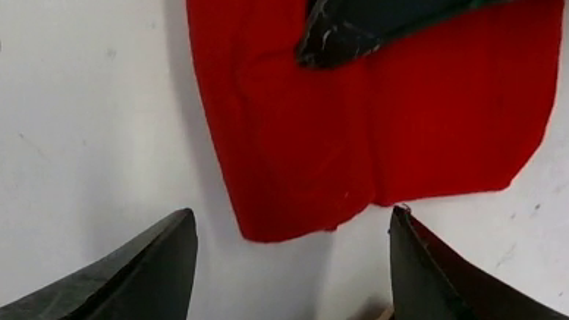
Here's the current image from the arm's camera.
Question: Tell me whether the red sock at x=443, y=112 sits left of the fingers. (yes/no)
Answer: no

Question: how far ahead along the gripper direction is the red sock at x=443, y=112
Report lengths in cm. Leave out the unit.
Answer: 3.8

